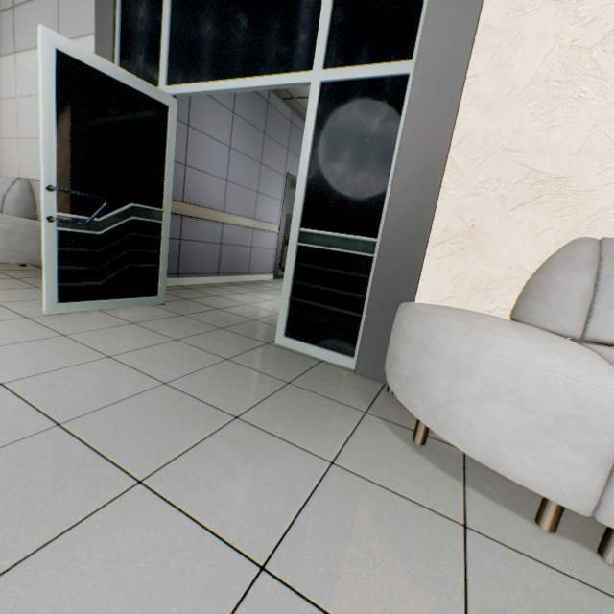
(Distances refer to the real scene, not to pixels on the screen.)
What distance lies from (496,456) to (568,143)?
160cm

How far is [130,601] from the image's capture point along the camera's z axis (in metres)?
0.71

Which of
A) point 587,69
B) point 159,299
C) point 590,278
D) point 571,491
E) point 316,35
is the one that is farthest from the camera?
point 159,299

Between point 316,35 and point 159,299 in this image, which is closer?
point 316,35

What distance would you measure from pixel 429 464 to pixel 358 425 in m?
0.36

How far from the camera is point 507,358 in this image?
110cm

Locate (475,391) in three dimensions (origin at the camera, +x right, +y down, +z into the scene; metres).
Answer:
(0.64, 0.32, 1.16)

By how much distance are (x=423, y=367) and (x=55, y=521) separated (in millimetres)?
1368

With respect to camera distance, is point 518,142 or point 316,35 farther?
point 316,35

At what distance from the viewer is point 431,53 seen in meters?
1.78

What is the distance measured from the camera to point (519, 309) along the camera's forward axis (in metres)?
1.64

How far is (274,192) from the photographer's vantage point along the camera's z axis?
598 cm

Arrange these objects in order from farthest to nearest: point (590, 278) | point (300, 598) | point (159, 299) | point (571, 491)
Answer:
point (159, 299)
point (590, 278)
point (571, 491)
point (300, 598)

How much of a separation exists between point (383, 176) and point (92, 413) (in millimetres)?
2116

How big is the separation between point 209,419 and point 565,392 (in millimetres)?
1378

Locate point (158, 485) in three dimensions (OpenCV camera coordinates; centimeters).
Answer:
(-50, 60, 103)

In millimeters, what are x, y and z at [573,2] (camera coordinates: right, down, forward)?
(1313, -1503, 1515)

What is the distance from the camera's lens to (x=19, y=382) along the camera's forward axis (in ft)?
4.86

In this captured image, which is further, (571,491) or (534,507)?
(534,507)

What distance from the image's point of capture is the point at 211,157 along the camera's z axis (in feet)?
14.5

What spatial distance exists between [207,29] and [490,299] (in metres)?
3.08

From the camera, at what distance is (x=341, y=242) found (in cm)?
225

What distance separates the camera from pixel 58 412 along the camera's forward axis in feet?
4.31
